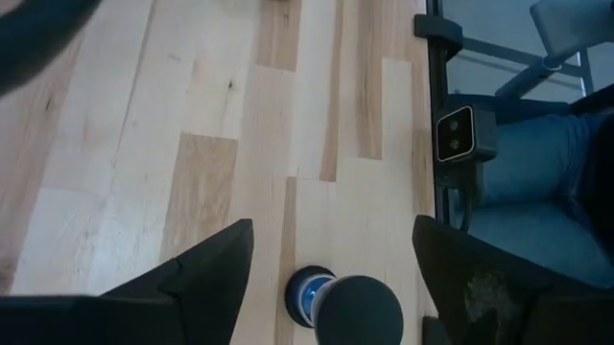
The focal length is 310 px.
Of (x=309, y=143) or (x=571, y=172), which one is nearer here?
(x=309, y=143)

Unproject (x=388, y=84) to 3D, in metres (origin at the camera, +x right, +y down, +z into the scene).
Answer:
(0.078, -0.090, 0.308)

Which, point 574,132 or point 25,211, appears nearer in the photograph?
point 25,211

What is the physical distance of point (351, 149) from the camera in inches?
11.14

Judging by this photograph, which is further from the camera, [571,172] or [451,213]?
[571,172]

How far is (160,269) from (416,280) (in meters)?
0.25

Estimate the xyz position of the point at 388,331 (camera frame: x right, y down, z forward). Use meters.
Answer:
(0.040, 0.078, 0.155)

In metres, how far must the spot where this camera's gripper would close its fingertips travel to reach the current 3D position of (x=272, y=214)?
0.15

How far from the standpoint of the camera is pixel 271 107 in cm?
27.4

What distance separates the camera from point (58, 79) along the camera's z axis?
0.24 metres

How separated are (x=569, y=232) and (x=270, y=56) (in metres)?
0.60

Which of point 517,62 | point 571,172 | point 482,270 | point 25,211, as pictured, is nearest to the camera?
point 482,270

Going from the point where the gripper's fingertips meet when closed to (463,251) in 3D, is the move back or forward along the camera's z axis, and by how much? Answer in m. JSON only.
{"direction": "back", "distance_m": 0.031}

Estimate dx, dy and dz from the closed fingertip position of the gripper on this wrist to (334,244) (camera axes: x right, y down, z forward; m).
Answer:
(0.011, 0.039, 0.150)

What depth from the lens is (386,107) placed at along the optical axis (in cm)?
30.2

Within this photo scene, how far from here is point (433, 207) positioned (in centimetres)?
28.9

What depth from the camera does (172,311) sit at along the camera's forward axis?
54 millimetres

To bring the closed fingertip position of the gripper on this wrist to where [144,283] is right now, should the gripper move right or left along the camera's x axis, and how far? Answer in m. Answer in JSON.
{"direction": "left", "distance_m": 0.043}

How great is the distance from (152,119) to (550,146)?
65.9 centimetres

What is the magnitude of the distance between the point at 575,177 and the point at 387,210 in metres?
0.51

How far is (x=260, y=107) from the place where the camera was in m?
0.27

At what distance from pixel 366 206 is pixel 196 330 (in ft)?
0.73

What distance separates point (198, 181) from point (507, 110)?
2.293 ft

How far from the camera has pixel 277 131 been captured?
27.1 cm

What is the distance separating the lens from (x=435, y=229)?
92 mm

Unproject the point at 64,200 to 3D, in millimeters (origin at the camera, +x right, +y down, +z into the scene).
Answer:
(-176, 18, 221)

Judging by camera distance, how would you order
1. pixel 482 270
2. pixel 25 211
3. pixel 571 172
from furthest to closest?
pixel 571 172 > pixel 25 211 > pixel 482 270
